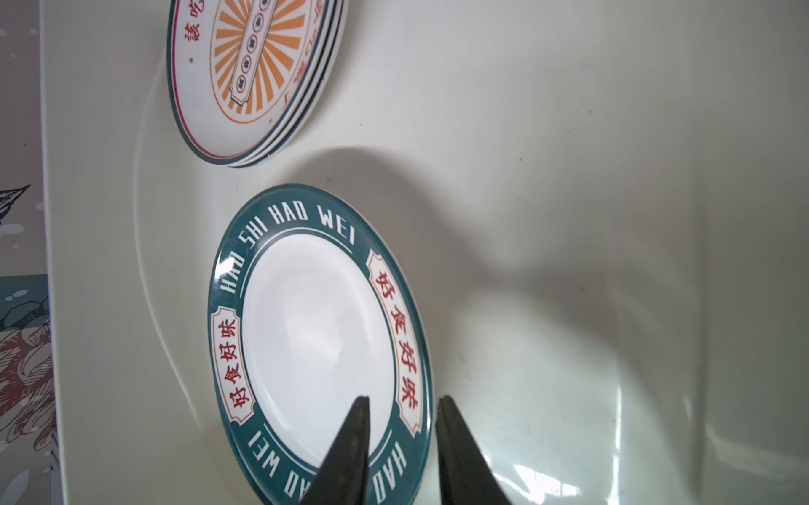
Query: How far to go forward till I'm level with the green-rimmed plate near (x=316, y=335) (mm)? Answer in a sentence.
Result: To be level with the green-rimmed plate near (x=316, y=335), the gripper must still advance 70 mm.
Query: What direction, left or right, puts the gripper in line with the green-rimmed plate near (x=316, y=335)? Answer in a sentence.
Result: To bring the tool in line with the green-rimmed plate near (x=316, y=335), nudge it left.
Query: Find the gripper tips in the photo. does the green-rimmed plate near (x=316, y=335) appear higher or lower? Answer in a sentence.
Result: The green-rimmed plate near (x=316, y=335) is higher in the photo.
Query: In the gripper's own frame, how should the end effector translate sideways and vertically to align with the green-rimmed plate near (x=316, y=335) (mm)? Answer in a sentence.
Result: The alignment correction needed for the green-rimmed plate near (x=316, y=335) in the gripper frame is 51 mm to the left and 34 mm down.
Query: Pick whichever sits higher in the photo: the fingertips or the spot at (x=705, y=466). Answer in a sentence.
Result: In the photo, the fingertips appear higher than the spot at (x=705, y=466).
